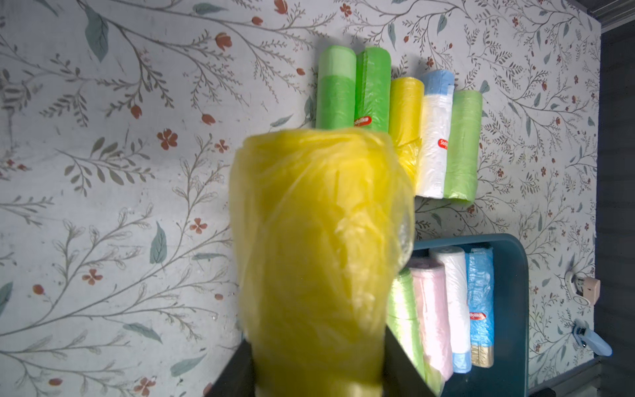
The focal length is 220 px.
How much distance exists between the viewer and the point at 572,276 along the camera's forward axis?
448 millimetres

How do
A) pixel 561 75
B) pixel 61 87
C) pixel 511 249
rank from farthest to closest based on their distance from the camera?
pixel 561 75 → pixel 511 249 → pixel 61 87

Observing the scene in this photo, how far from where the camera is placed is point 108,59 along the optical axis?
0.187 m

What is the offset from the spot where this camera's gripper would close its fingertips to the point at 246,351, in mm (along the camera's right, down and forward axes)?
(-23, -4, -23)

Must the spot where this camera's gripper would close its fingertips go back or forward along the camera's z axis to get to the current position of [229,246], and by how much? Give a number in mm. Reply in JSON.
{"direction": "forward", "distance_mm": 126}

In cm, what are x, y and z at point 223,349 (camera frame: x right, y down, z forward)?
(-9.3, 14.2, 22.1)

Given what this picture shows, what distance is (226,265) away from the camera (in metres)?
0.221

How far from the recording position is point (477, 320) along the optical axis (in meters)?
0.295

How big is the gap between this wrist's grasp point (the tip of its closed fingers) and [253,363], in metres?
0.032

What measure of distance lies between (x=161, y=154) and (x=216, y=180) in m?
0.050

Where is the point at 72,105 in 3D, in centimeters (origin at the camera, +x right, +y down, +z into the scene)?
(-19.7, -6.9, 17.9)

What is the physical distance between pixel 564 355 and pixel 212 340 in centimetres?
67.4

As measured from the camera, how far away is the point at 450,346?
27.0cm

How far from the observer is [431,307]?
257 millimetres

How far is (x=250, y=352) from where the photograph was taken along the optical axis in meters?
0.072

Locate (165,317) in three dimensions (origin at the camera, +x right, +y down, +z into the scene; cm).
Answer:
(-13.8, 10.2, 20.3)

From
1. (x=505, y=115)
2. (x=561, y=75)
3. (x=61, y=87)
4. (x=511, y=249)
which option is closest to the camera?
(x=61, y=87)

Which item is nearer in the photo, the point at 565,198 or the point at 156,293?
the point at 156,293

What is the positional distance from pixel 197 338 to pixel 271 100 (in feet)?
0.765

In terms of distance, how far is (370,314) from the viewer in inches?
2.33

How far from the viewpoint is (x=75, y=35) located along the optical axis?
17.9cm

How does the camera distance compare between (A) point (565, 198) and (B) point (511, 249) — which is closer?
(B) point (511, 249)

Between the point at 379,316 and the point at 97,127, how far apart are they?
9.84 inches

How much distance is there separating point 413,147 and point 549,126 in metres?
0.386

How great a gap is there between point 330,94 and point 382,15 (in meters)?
0.155

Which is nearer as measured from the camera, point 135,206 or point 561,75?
point 135,206

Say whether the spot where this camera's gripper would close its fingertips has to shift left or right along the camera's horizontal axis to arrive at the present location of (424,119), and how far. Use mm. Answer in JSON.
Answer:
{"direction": "right", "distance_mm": 130}
